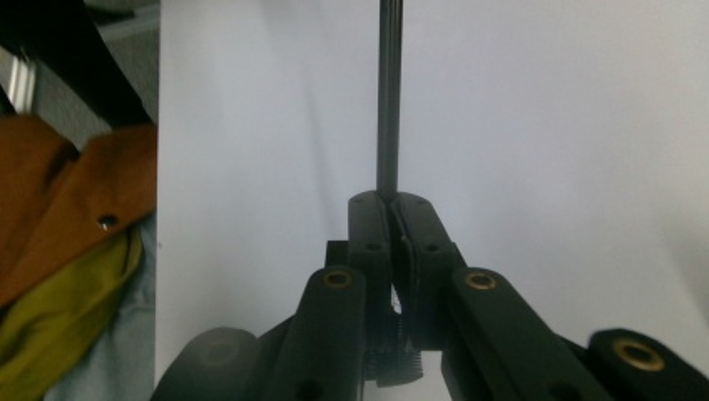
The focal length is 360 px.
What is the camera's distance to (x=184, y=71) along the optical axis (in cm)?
27.3

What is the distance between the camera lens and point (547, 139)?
0.743ft

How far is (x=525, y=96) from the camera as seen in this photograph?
238 millimetres

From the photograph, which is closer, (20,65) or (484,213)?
(484,213)

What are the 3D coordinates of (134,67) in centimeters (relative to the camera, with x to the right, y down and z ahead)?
(-67.5, -41.1, 111.3)

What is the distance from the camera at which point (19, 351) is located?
9.21 inches

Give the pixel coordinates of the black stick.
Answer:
[388, 92]

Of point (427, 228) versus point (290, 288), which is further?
point (290, 288)

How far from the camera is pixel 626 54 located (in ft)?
0.792

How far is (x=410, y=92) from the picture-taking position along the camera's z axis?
248mm

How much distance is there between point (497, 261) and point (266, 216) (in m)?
0.140

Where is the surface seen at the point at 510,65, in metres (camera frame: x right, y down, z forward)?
(0.108, -0.092, 0.247)

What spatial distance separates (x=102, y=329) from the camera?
0.868 feet

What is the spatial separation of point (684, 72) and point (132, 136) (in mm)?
503

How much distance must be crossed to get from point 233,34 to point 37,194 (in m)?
0.209

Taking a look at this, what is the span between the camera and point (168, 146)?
0.252m

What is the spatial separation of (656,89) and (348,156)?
0.663 ft

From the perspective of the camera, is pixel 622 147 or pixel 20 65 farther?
pixel 20 65
